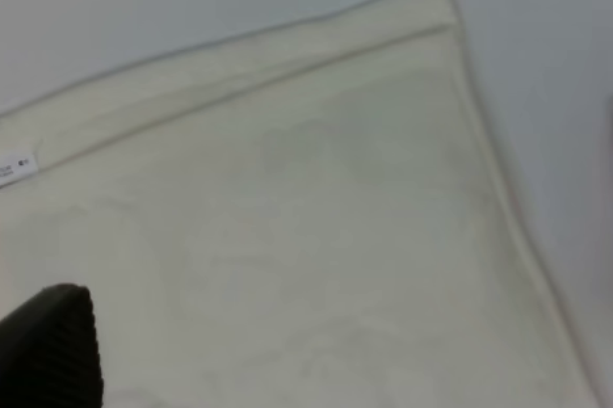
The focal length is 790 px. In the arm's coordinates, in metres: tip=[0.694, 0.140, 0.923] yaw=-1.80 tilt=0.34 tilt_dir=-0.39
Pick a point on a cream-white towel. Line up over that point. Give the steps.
Cream-white towel: at (250, 232)
Going straight down, the gripper lands at: (326, 160)
Offset right in the picture ≈ -0.031 m
Offset up in the picture ≈ -0.030 m
Picture right, in the arm's axes = (cos(yaw), sin(yaw)) = (cos(-1.80), sin(-1.80)) = (-0.227, -0.974)
Picture up, in the arm's axes = (-sin(yaw), cos(yaw)) = (0.974, -0.227)
Move = offset right × picture right + offset up × picture up = -0.031 × (-0.227, -0.974) + (-0.030) × (0.974, -0.227) = (-0.022, 0.037) m
Goal = tip + move = (0.694, 0.140) + (-0.022, 0.037) = (0.672, 0.177) m
Distance to move = √((-0.022)² + 0.037²) = 0.043 m
Lined up already (within 0.02 m)? 0.043 ≥ 0.02, so no
